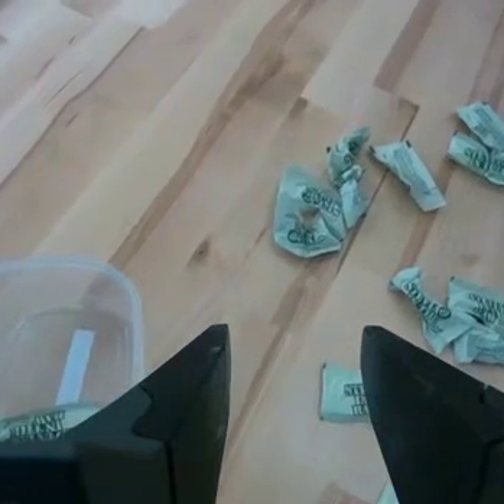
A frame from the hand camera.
### Distance from the jaw tips to the pale green-and-white packet at x=393, y=153 along the approach axis (m)? A rough figure will do. Digits only.
0.25

### The pale green-and-white packet at x=393, y=153 sits on which side of the fingers, left or right?
right

